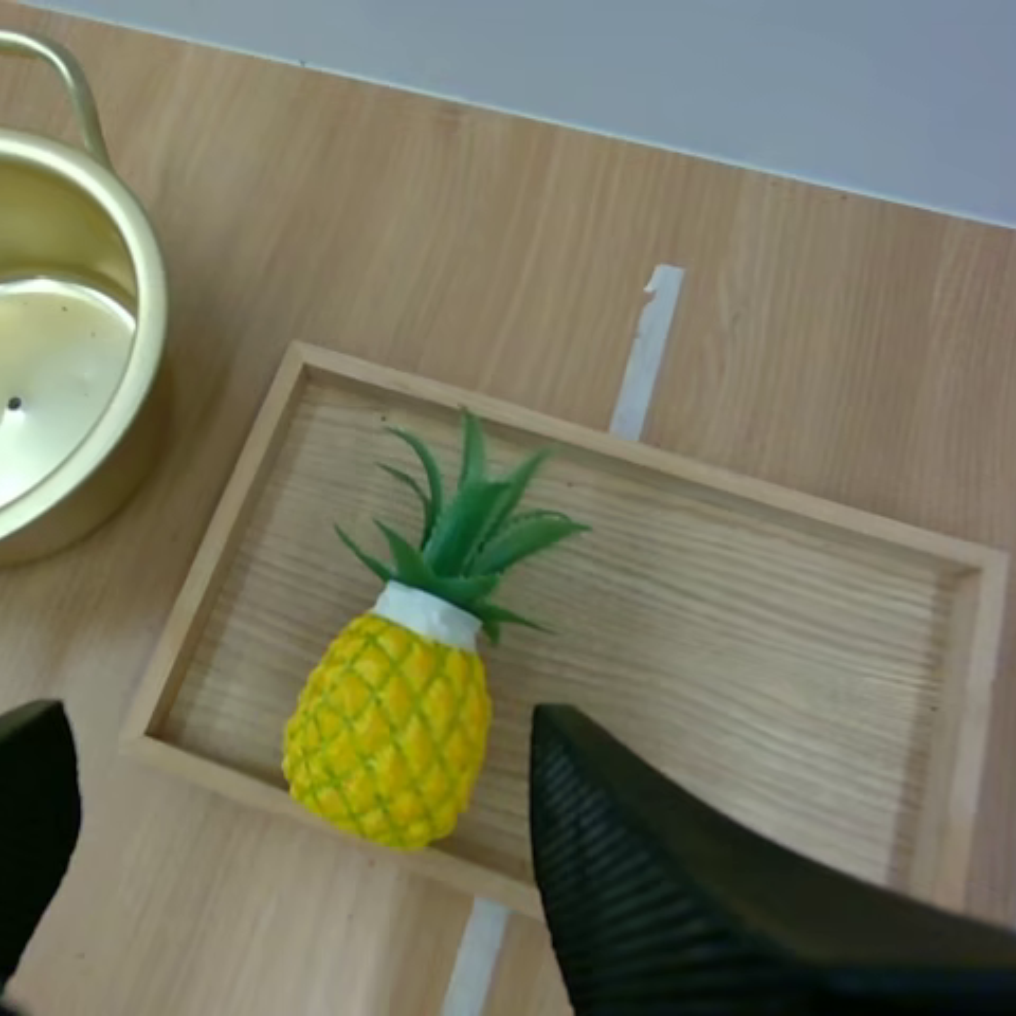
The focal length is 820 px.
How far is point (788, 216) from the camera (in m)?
0.342
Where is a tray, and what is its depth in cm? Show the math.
Location: (769, 638)
Edges: (195, 562), (977, 800)
Size in the image = √((977 - 195)² + (800 - 562)²) = 817 px
True size ≈ 26.1 cm
Depth = focal length × true size / size in the image = 820 × 26.1 / 817 = 26.2 cm
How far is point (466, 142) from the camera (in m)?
0.364
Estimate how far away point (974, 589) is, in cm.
27.0
